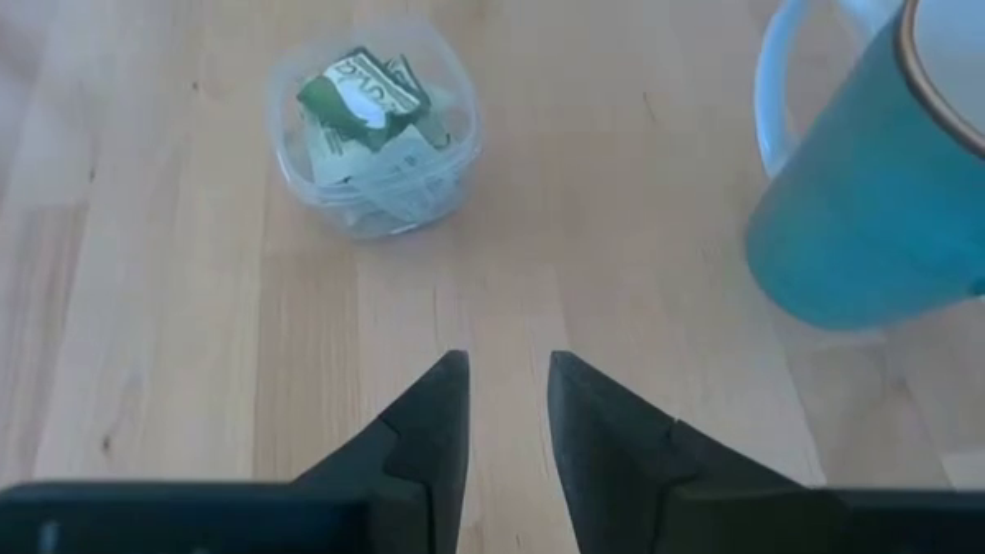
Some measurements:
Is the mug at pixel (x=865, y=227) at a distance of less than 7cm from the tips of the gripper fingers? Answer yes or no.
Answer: No.
